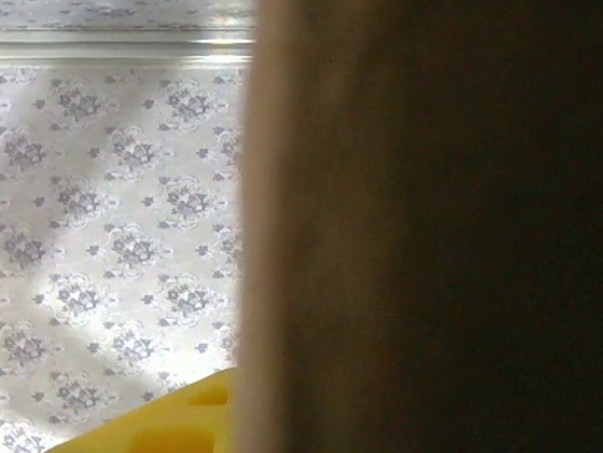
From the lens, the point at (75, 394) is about 68.5 cm away.
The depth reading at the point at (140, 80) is 66.3 cm.
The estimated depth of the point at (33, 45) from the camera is 62.7 cm.
